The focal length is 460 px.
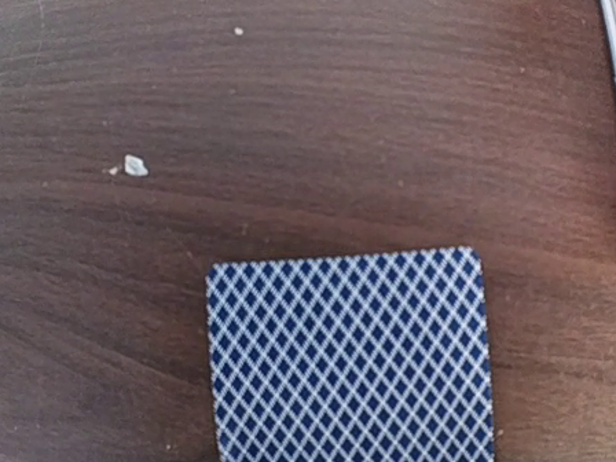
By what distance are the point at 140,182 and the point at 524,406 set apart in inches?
4.32

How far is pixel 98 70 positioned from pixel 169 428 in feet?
0.34

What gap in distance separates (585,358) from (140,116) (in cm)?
13.1

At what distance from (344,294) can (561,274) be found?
5.3 cm

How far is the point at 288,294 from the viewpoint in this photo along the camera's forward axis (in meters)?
0.10

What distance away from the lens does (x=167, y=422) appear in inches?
3.98

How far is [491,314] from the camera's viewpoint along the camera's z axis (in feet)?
0.32

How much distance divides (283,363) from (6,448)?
0.290 ft

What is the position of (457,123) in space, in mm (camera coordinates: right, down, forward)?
(37, -28, 111)

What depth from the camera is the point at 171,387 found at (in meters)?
0.10

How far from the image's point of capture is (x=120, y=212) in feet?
0.38

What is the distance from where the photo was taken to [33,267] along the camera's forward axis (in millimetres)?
115

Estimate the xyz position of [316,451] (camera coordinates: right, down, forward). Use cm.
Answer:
(0.1, 4.7, 9.2)

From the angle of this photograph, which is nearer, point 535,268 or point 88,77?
point 535,268

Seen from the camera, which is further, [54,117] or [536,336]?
[54,117]

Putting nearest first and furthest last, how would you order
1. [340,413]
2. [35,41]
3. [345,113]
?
[340,413] < [345,113] < [35,41]

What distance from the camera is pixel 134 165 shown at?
11.8 cm

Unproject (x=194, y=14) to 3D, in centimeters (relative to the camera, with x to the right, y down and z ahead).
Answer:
(-3.5, -6.5, 12.8)

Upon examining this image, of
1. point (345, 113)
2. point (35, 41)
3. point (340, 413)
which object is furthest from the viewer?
point (35, 41)

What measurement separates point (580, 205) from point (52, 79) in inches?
6.26

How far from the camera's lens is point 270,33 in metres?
0.12

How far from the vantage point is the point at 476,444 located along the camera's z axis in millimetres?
88
